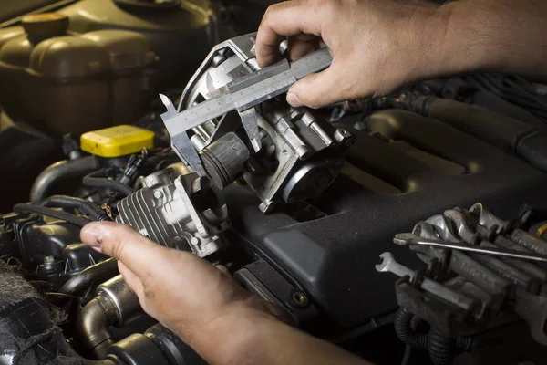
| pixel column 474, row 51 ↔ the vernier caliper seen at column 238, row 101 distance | 22 centimeters |
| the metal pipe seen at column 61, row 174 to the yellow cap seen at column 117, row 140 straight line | 8 centimeters |
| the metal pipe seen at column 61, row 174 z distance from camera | 106 centimeters |
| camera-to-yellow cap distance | 104 centimeters |
